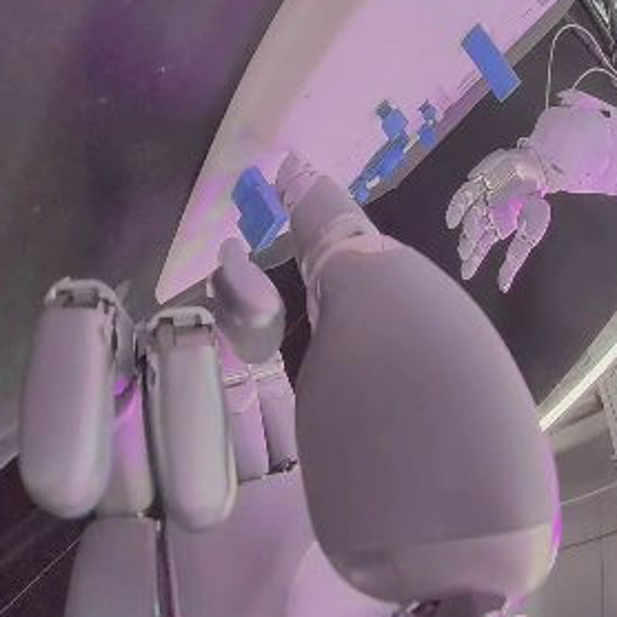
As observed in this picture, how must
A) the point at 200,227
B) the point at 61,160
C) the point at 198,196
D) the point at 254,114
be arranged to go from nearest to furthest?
the point at 61,160 → the point at 254,114 → the point at 198,196 → the point at 200,227

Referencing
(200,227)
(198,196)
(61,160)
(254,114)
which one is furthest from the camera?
(200,227)

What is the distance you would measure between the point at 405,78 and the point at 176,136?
111mm

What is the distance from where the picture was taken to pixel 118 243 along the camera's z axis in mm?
102

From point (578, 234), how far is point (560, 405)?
1436mm

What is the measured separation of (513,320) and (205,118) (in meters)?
1.267

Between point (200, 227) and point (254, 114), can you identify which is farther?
point (200, 227)

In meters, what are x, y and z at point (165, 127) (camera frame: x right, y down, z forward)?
(-0.042, -0.042, 0.076)

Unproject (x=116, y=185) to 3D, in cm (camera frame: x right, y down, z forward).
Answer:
(-5.9, -3.0, 7.8)

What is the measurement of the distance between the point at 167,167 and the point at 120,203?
0.019m

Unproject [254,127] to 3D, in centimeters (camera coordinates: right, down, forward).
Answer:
(-2.0, -5.3, 10.1)

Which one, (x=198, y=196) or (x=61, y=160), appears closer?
(x=61, y=160)

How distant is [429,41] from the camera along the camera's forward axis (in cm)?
10.5

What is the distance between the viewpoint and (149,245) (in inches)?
4.79

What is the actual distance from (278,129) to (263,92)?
2.2cm

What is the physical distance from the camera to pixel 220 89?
0.080 metres

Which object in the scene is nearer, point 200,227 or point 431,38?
point 431,38

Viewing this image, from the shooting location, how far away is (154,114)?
0.068 meters

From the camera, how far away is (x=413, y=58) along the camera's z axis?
0.369ft

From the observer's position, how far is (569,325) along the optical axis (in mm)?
959

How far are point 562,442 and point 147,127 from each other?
2.901 m

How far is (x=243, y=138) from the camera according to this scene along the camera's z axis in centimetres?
10.3

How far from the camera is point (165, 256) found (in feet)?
0.466
